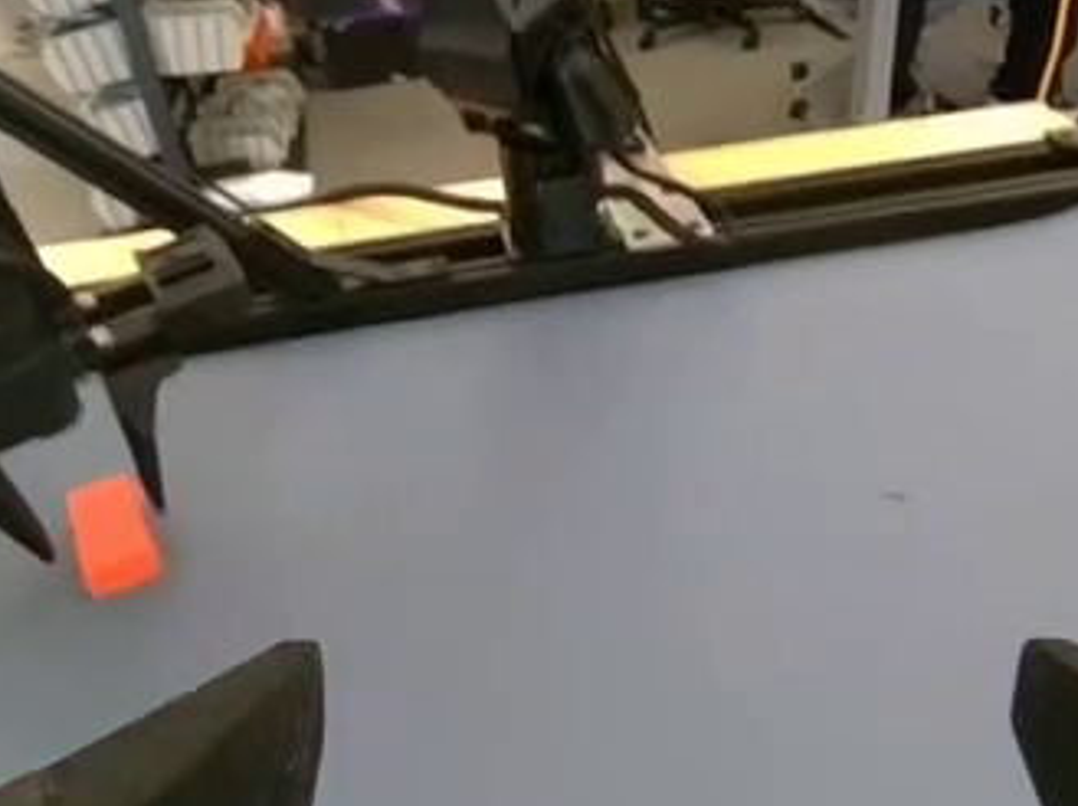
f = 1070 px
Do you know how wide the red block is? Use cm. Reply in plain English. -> Width-wise, the red block comes in at 3.1 centimeters.
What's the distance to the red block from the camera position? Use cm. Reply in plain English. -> The red block has a depth from the camera of 42.1 centimeters.
